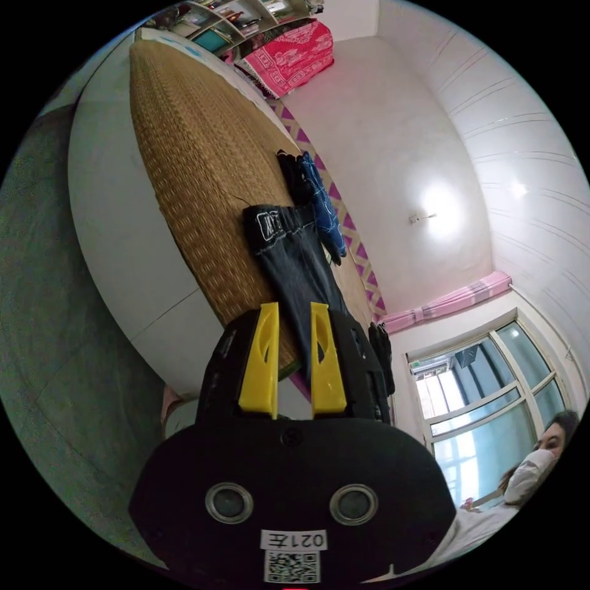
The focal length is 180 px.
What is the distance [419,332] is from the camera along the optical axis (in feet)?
6.514

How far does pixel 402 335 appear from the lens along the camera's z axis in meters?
2.128

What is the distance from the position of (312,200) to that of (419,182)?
218.7cm

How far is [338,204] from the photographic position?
6.655 ft

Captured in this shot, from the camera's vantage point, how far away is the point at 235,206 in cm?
21.1

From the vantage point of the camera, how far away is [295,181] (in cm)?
45.9

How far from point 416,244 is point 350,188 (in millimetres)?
1133

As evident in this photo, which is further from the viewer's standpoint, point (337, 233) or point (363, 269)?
point (363, 269)

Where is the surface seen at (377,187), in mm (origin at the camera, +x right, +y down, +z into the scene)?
(1012, -1337, 1809)

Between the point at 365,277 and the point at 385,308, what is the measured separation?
1.991 ft

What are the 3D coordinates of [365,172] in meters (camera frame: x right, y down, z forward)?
(0.850, -1.520, 1.765)

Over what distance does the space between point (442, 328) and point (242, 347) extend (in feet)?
8.683

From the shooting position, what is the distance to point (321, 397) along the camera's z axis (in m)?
0.063

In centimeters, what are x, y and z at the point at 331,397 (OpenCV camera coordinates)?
(1.4, 4.1, 6.2)

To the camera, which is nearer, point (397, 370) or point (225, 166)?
point (225, 166)

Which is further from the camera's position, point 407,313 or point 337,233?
point 407,313

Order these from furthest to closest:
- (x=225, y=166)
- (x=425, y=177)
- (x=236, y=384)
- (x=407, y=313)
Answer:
(x=407, y=313) → (x=425, y=177) → (x=225, y=166) → (x=236, y=384)

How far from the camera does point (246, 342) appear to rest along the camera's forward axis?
0.087 meters

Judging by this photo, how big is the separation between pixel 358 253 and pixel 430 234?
1.035m

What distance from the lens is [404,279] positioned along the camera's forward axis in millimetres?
2202

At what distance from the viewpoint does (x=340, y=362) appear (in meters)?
0.077

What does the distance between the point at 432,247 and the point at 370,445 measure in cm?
267.0

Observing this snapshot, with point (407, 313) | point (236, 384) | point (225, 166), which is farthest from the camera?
point (407, 313)
